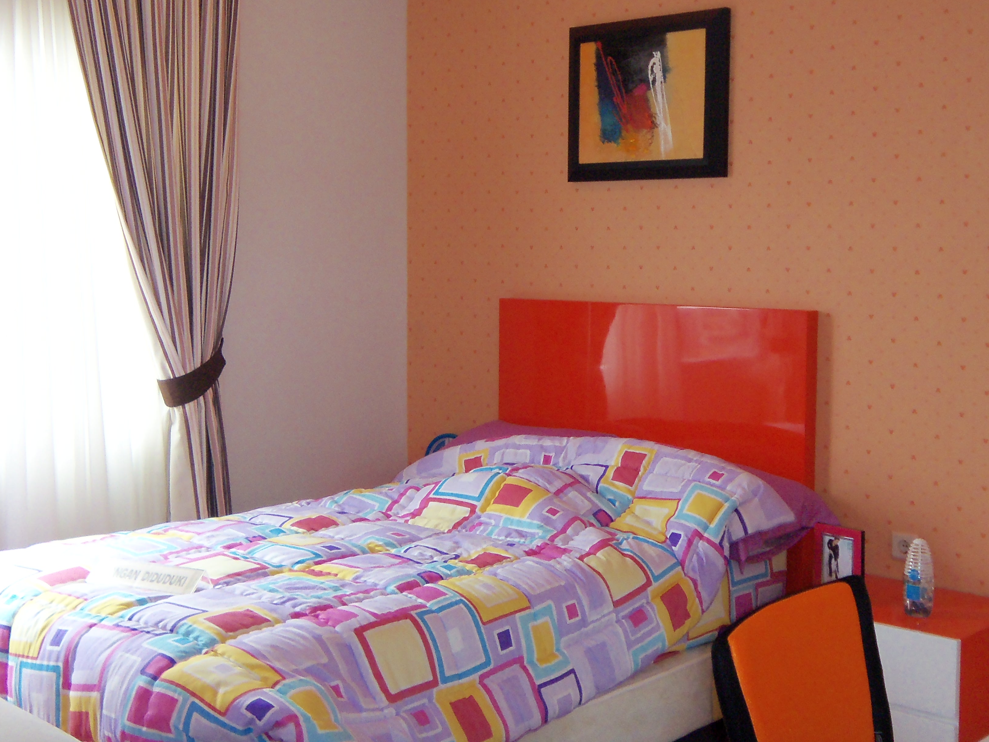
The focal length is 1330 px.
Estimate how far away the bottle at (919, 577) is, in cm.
358.0
